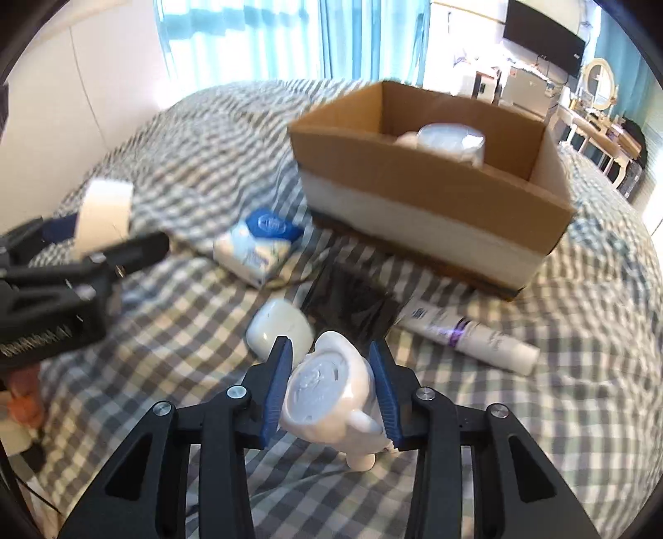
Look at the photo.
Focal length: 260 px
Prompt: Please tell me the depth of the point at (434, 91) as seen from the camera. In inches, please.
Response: 9.0

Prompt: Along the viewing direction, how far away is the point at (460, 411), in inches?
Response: 2.7

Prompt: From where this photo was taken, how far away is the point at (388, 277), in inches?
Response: 8.6

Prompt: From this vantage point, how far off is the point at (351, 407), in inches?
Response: 3.4

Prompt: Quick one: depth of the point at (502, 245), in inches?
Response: 5.8

